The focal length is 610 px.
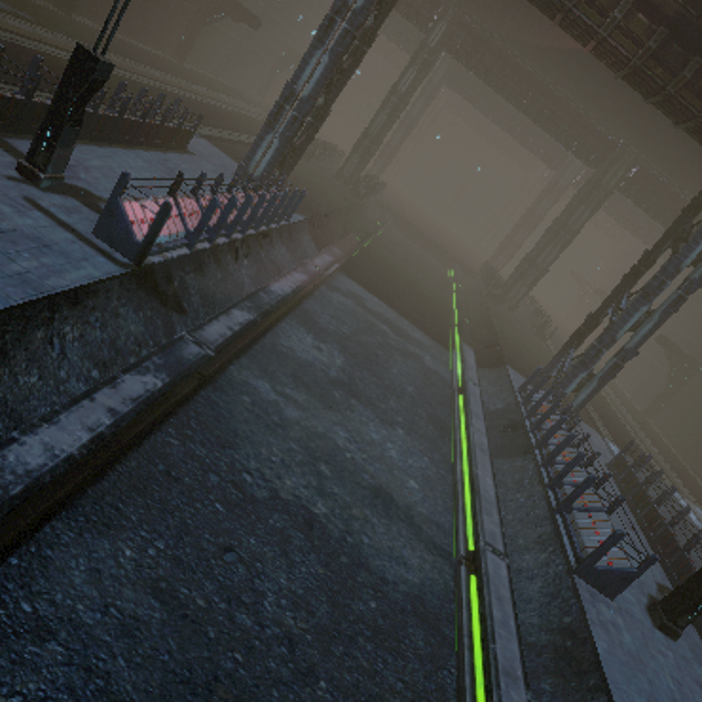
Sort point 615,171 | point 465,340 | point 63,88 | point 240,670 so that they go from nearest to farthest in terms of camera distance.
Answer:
point 240,670
point 63,88
point 465,340
point 615,171

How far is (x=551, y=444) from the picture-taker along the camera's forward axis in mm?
17021

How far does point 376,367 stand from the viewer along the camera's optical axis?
18212 millimetres

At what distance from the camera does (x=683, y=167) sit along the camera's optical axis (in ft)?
106

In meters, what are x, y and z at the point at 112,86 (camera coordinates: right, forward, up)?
(-8.19, 22.07, 9.05)

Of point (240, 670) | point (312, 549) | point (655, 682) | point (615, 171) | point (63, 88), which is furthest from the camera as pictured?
point (615, 171)

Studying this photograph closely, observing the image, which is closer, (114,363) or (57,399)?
(57,399)

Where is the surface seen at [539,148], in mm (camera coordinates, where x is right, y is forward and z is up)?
(15970, 51900, 16769)

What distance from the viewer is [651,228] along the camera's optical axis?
52.2 metres

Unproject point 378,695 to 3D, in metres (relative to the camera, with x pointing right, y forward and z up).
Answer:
(0.36, 7.48, -4.44)

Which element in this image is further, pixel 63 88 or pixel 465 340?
pixel 465 340

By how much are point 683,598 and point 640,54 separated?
50.7ft

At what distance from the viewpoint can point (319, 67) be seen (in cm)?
2009

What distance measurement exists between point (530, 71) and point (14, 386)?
3813cm

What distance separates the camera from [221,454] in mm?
9817

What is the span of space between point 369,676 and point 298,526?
8.37ft

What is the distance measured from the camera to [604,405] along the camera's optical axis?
33.2 m

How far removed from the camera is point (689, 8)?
17675 millimetres

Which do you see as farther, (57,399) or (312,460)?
(312,460)

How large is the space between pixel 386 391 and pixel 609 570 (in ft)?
24.8

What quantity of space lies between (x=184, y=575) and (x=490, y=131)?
71.1m

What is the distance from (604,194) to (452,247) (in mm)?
17596

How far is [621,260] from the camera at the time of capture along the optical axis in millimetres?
67510
